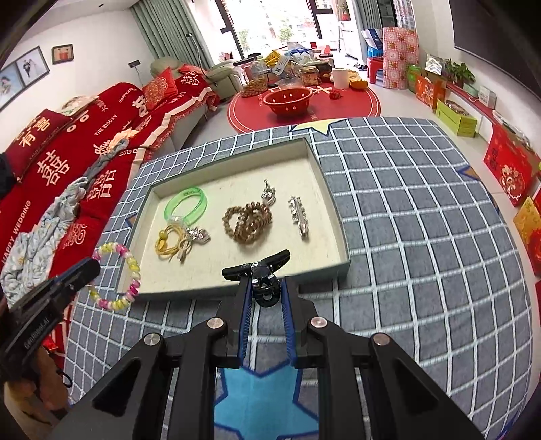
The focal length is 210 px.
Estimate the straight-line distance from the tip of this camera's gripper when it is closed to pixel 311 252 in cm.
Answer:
10.1

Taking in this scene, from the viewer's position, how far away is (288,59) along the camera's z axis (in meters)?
0.836

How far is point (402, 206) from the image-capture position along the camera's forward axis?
21.5 cm

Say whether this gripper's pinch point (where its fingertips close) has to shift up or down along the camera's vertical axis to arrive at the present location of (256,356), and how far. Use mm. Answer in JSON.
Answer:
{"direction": "down", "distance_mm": 82}

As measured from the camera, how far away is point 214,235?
0.265m

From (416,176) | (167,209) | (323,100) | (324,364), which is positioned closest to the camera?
(324,364)

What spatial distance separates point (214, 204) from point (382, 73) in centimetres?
256.9

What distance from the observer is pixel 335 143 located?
31.7 centimetres

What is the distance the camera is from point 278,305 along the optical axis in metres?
0.196

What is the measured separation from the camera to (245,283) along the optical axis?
11.0 centimetres

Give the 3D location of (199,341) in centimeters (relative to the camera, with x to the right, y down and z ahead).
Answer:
(-2.3, 3.9, 6.5)

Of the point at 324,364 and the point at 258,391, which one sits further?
the point at 258,391

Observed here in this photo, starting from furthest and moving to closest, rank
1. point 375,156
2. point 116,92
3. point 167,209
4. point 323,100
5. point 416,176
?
point 116,92 > point 323,100 > point 167,209 > point 375,156 > point 416,176

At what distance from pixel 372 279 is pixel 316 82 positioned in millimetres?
1013

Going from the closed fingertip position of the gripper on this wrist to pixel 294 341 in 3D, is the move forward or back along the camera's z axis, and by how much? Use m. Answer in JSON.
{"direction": "back", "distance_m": 0.058}

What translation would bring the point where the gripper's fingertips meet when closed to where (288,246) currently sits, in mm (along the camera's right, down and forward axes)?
(25, -20, 99)

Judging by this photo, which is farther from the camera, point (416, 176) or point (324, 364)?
point (416, 176)

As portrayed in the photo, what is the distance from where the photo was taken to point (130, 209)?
0.389 m

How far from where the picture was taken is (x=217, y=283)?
0.225m

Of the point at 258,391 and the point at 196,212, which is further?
the point at 196,212

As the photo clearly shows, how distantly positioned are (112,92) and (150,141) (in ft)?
3.692

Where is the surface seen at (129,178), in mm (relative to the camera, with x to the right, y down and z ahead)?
(-715, -278, 909)

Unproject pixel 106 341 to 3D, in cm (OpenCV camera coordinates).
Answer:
(-24.4, 16.8, 21.6)

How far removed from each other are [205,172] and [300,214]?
0.181m

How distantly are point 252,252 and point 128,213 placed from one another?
0.323 m

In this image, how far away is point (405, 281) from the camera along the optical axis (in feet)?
0.552

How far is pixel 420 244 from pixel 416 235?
0.46 inches
